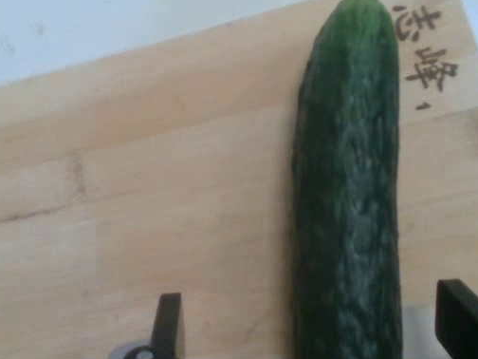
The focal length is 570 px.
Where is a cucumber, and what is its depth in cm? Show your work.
Position in the image: (346, 273)
Edges: (294, 194), (395, 192)
Apparent size = √((395 - 294)² + (194 - 192)²) = 101 px
True size ≈ 3.6 cm
Distance = focal length × true size / apparent size = 570 × 3.6 / 101 = 20.3 cm
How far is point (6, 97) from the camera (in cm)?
28.2
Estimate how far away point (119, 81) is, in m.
0.271
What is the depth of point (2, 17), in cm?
30.1
